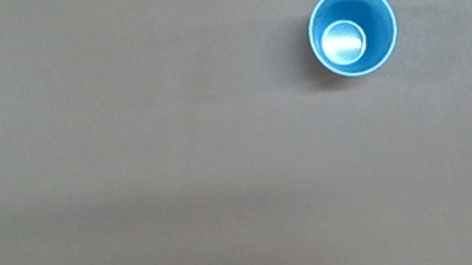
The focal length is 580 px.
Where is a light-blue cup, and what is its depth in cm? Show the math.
Pixel: (352, 29)
Edges: (309, 30), (396, 30)
Span in the image = 396 − 309 = 87 px
Physical span ≈ 8.8 cm
Distance from the camera = focal length × physical span / span in the image = 580 × 8.8 / 87 = 58.7 cm
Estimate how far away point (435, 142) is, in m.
0.641
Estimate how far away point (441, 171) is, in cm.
64.5
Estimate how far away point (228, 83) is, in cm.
62.9
